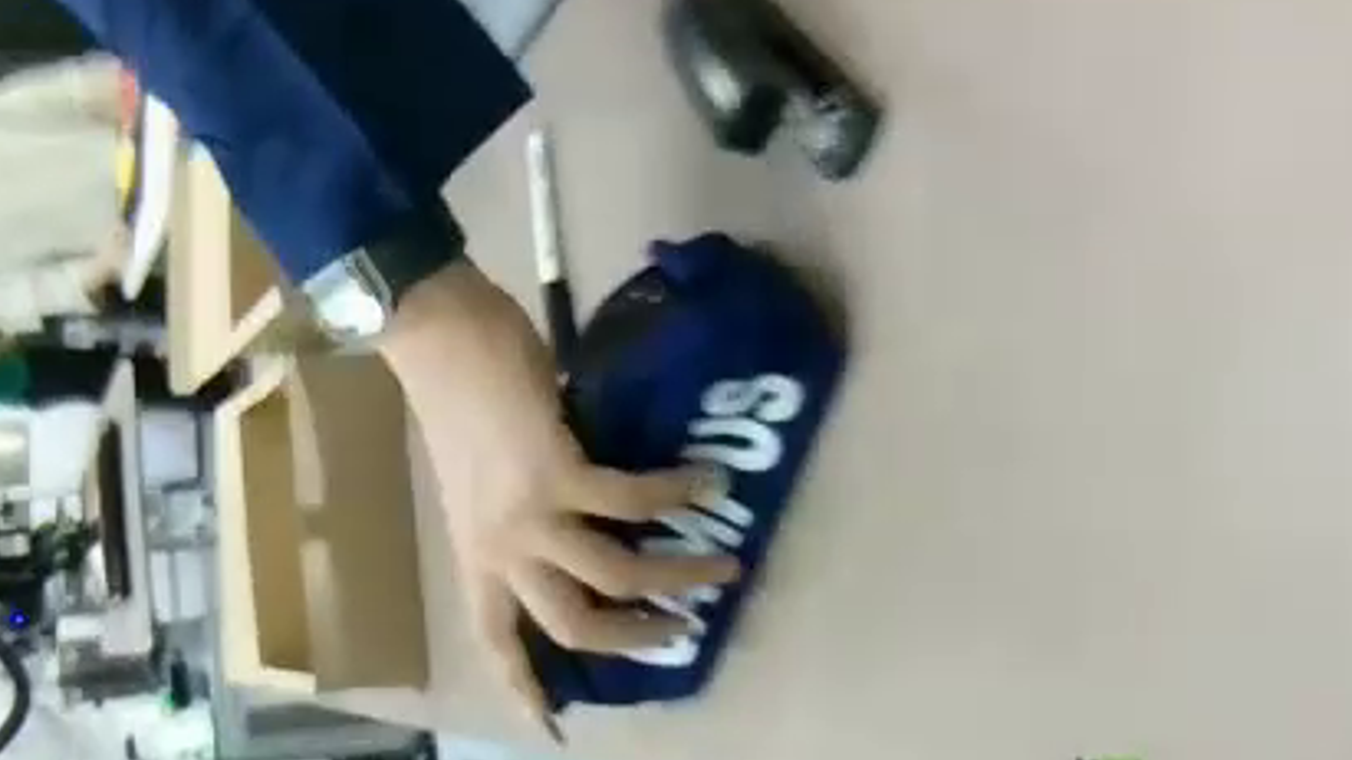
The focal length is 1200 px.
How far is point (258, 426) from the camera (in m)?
0.978
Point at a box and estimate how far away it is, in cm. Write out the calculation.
Pixel: (314, 468)
Opposite edges: (304, 353), (326, 691)
Span in the image = sqrt((326 - 304)^2 + (691 - 353)^2) = 339 px
Real span: about 23.8 cm
Depth = focal length * real span / span in the image = 1200 * 23.8 / 339 = 84.2 cm
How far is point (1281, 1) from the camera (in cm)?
27.4
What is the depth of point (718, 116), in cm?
41.2
